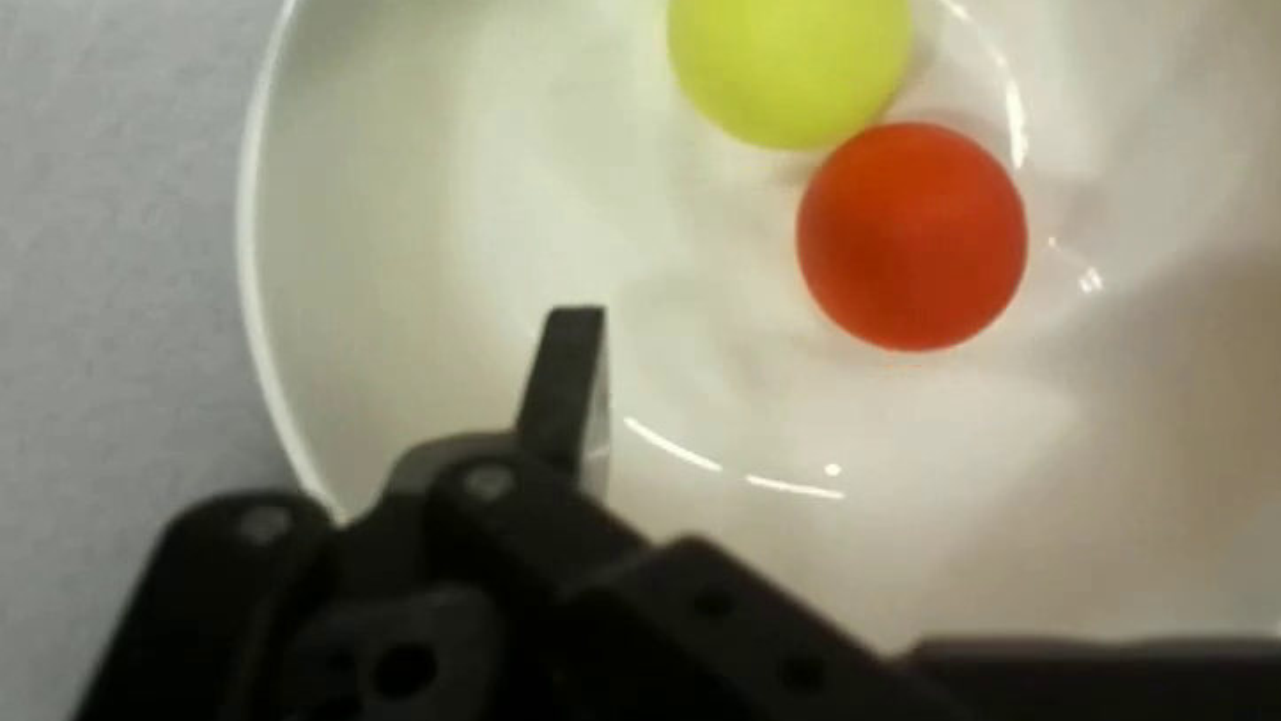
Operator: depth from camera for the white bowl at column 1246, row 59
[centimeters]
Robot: 20.9 centimeters
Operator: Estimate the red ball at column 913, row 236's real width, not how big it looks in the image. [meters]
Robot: 0.038 meters
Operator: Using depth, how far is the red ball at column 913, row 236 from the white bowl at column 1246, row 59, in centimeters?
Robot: 6.0 centimeters
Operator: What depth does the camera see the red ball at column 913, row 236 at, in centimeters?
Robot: 21.4 centimeters
